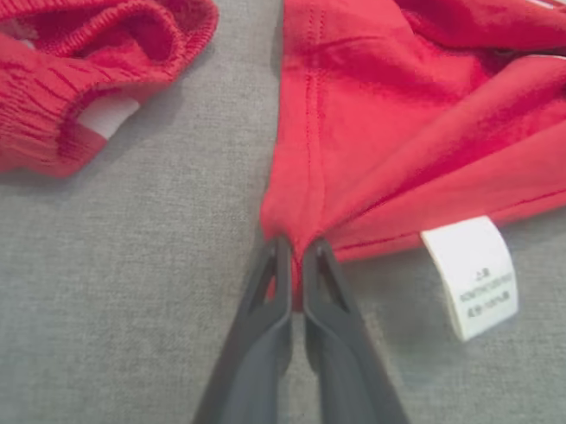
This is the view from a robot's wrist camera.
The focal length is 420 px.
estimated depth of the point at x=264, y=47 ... 0.22 metres
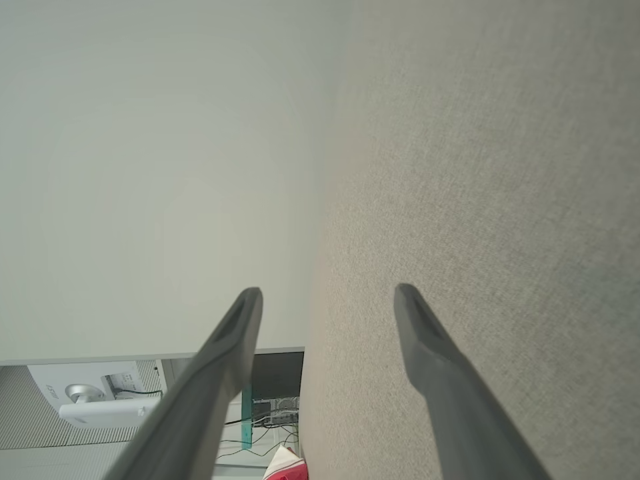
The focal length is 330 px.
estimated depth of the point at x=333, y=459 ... 0.36 metres
